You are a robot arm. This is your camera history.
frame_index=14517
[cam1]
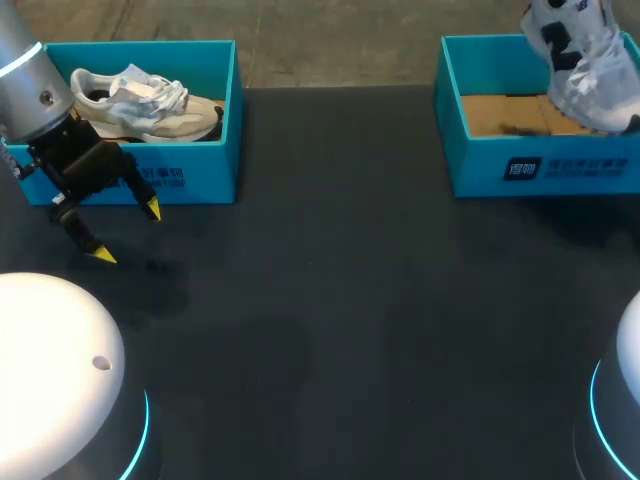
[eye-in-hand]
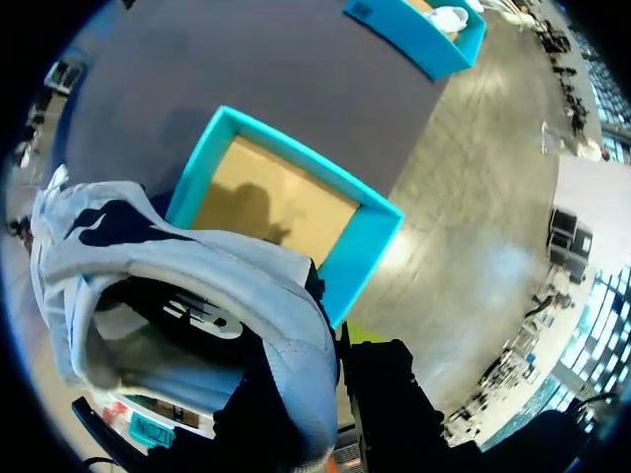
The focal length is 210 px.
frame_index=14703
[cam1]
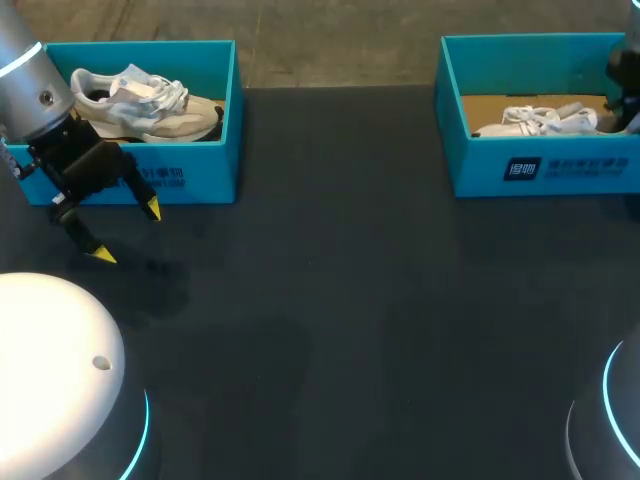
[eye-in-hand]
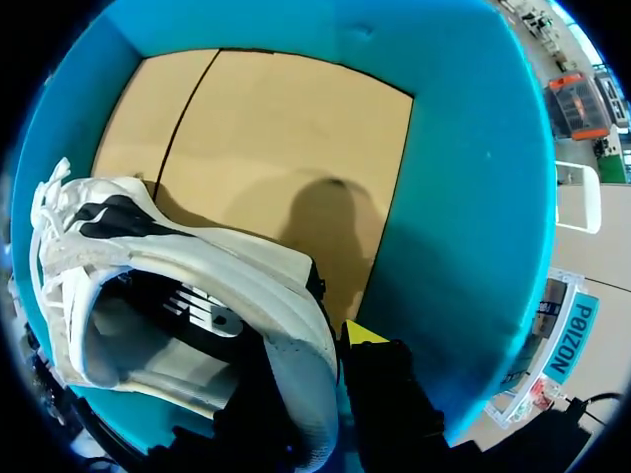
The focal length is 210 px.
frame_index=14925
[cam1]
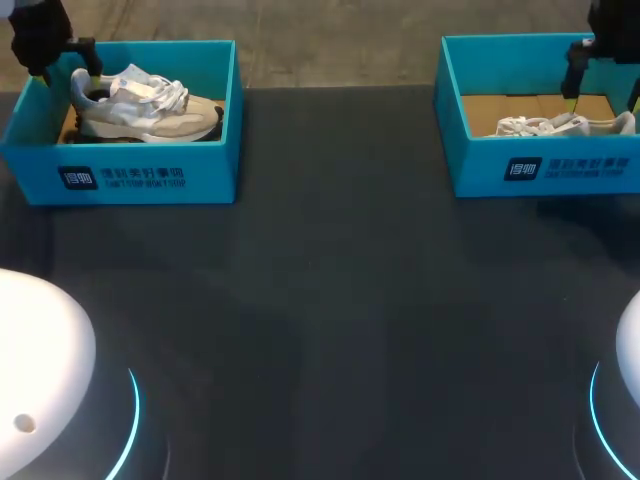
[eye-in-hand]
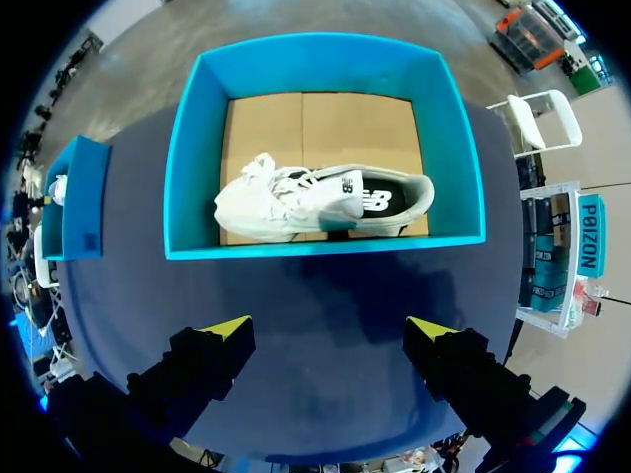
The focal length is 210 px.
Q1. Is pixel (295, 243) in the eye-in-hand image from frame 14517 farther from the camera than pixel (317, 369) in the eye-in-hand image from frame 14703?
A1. yes

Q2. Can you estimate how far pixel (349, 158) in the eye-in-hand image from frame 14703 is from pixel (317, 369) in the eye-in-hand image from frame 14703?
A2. 0.15 m

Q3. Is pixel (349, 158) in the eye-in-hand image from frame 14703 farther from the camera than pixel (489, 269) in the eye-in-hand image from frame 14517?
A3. no

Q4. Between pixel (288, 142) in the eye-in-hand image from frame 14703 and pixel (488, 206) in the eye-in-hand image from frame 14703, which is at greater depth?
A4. pixel (288, 142) in the eye-in-hand image from frame 14703

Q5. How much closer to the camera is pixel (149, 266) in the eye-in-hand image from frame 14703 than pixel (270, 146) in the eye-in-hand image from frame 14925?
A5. 0.26 m

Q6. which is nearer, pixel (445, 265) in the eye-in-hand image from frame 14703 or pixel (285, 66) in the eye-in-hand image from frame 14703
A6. pixel (445, 265) in the eye-in-hand image from frame 14703

